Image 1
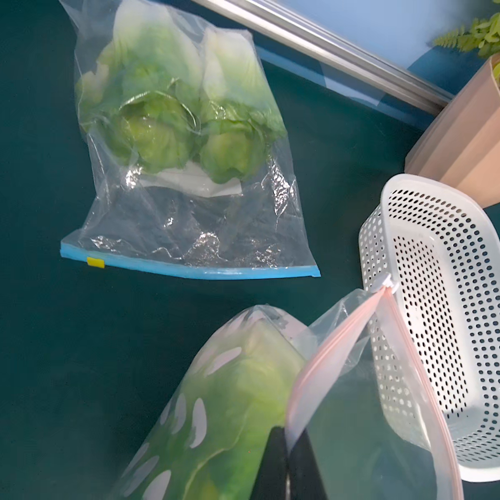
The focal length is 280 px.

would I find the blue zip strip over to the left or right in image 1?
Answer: left
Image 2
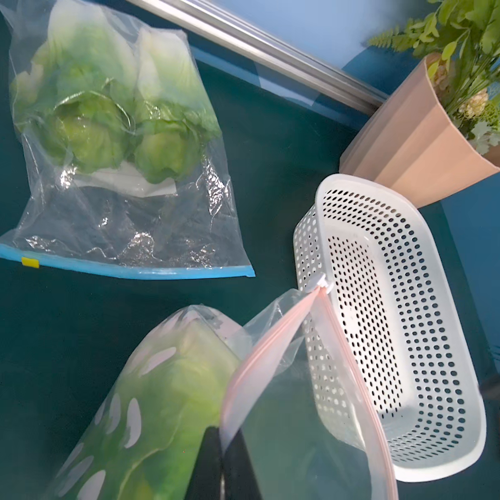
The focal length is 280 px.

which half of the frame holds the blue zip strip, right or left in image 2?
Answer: left
